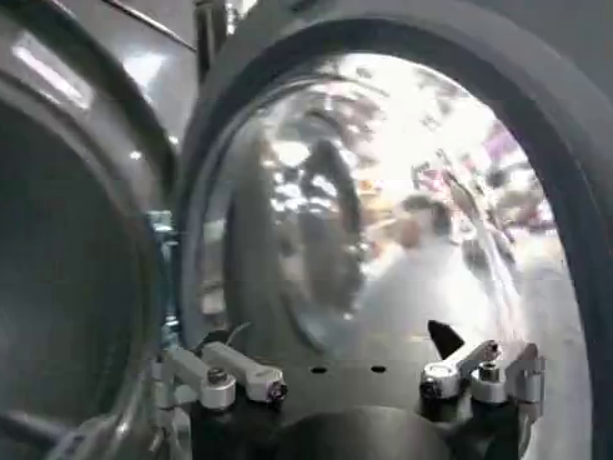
Query: Determine whether the spot at pixel x=45, y=198 is positioned at a distance of less than 70 centimetres from the camera. Return a boolean.
Result: true
Query: Determine whether the spot at pixel x=150, y=234 is positioned at a distance of less than 30 centimetres from the camera. Return a boolean.
Result: false
Query: Determine whether the spot at pixel x=60, y=251 is positioned at a distance of less than 30 centimetres from the camera. Return a boolean.
Result: false
Query: Determine whether the spot at pixel x=19, y=78 is positioned at a distance of less than 18 centimetres from the camera. Return a boolean.
Result: false
Query: Determine whether the spot at pixel x=142, y=61 is positioned at a distance of less than 30 centimetres from the camera. Return a boolean.
Result: false
Query: Determine whether the spot at pixel x=13, y=109 is positioned at a distance of less than 20 centimetres from the camera. Return a boolean.
Result: false
Query: Give the 3D distance separating the spot at pixel x=142, y=61 and the spot at pixel x=13, y=109. Use centimeters. Roughly is fine. Say it as you would aloud.
Result: fifteen centimetres
